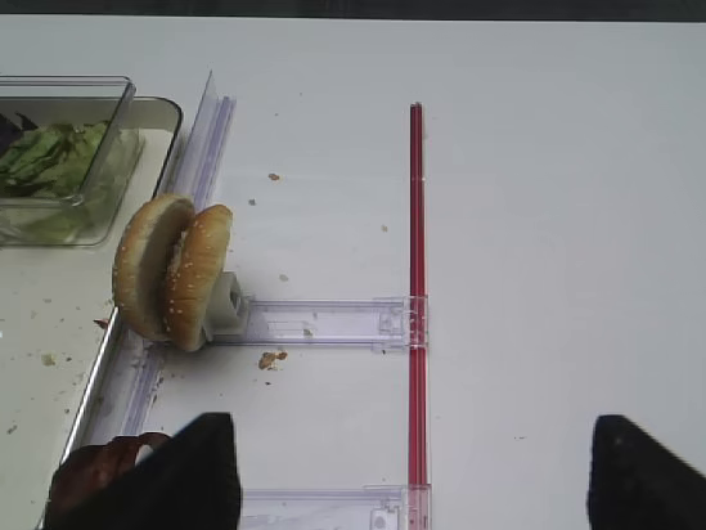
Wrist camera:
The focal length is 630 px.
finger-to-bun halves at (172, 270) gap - 26.5 centimeters
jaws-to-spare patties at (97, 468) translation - Left: 14.5 centimeters / down: 10.9 centimeters / forward: 14.2 centimeters
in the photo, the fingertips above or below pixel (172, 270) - Below
